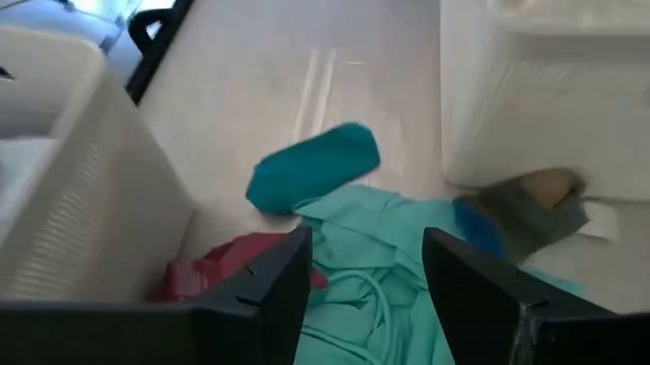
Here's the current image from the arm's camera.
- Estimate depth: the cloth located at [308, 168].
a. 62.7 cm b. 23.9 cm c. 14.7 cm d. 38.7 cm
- d. 38.7 cm
